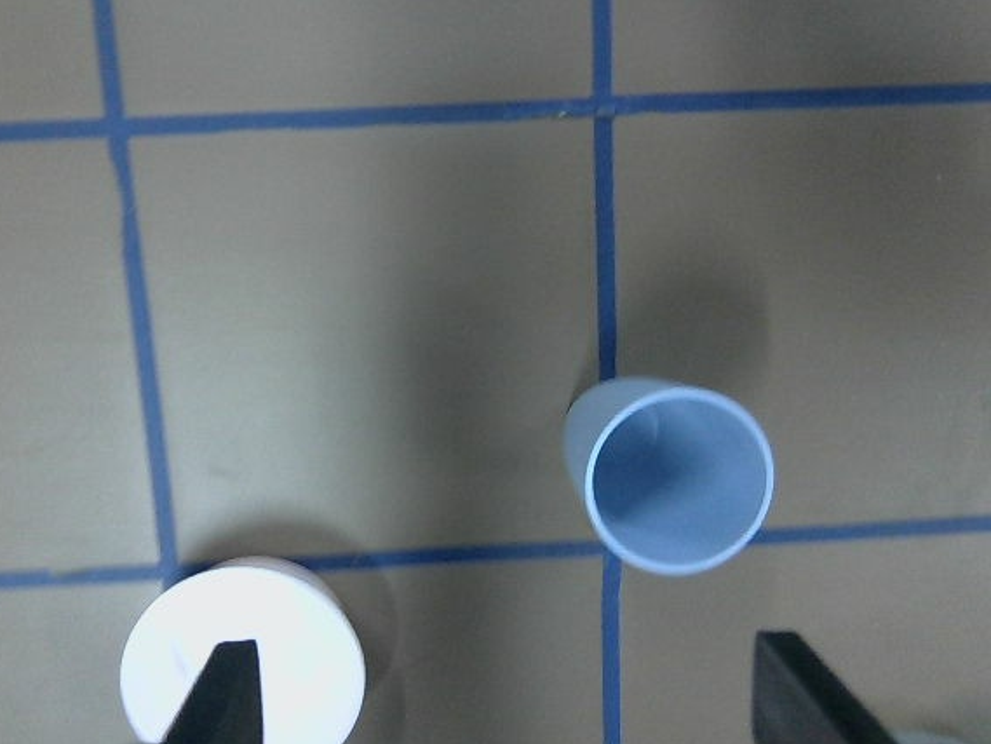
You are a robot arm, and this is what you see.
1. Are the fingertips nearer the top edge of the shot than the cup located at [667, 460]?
No
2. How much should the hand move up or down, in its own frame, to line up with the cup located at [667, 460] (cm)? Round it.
Down by 3cm
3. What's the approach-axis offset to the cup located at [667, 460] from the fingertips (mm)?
Approx. 276mm
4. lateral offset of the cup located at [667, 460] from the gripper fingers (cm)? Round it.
Right by 11cm
